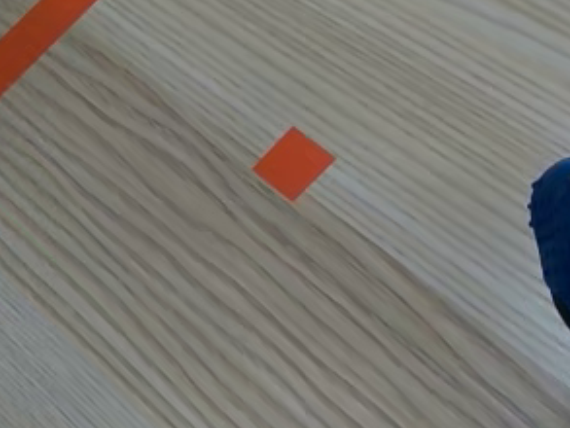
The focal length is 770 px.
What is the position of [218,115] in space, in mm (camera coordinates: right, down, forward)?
(-22, -34, 260)

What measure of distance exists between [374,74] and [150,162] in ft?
0.266

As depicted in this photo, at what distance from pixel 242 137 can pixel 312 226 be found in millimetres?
41

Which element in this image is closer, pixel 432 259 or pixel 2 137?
pixel 432 259

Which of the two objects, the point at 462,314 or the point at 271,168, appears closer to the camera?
the point at 462,314

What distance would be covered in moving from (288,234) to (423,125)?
0.183 feet

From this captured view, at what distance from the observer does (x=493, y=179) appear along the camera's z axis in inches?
9.16

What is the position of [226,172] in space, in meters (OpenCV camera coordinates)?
(-0.019, -0.014, 0.252)

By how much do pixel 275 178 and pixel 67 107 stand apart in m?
0.083

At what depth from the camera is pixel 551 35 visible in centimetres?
24.5

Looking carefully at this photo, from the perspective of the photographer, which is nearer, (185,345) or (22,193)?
(185,345)

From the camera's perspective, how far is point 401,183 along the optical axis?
23.8 centimetres

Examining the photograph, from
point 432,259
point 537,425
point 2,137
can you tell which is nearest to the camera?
point 537,425

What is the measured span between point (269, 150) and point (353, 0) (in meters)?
0.063

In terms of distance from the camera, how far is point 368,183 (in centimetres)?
24.0

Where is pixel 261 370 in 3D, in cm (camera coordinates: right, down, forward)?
(-0.7, 4.6, 22.7)

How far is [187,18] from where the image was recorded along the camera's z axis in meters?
0.277

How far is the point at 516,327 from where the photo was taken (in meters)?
0.216

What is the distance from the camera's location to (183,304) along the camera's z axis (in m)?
0.239

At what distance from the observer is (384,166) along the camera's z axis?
24.1 centimetres

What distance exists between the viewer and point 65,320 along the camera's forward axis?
0.245 meters

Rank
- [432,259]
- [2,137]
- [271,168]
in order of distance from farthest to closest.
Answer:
[2,137] > [271,168] > [432,259]
